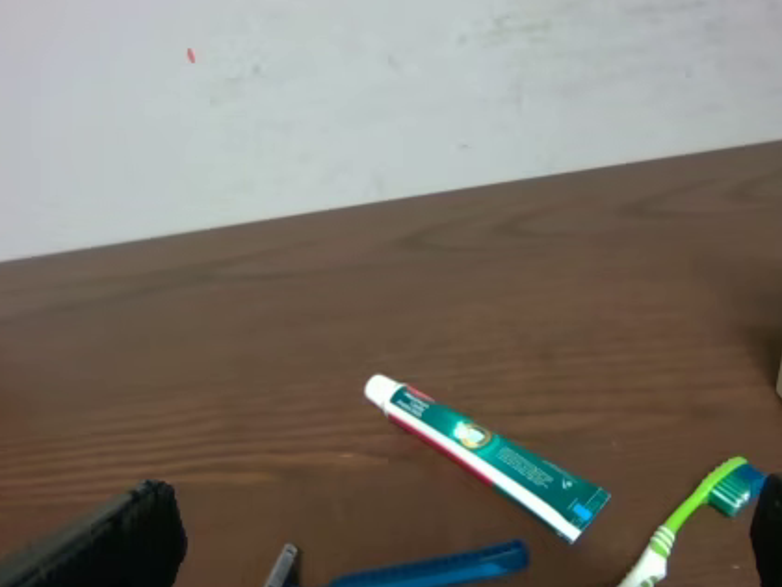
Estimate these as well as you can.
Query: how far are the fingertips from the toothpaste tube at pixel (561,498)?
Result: approximately 19.6 centimeters
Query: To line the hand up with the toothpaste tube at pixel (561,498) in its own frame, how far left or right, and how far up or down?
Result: 5.1 centimeters right / 13.2 centimeters down
